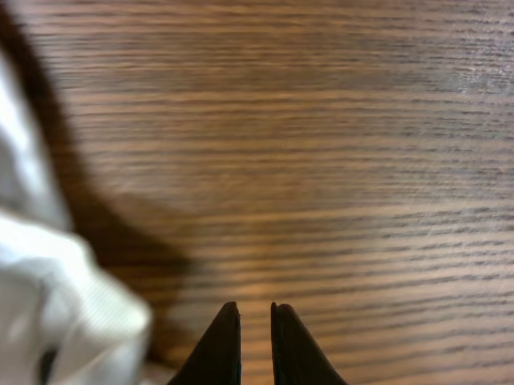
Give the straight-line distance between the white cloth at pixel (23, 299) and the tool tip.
2.9in

